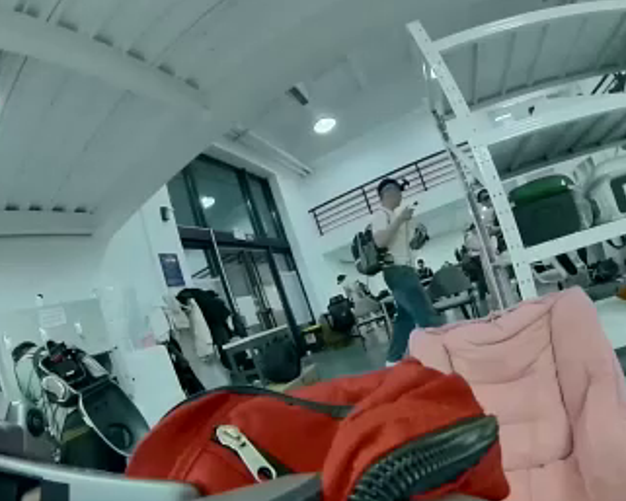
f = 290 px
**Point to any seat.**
[568, 396]

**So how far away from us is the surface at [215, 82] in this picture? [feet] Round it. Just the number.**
7

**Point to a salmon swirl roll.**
salmon swirl roll not visible

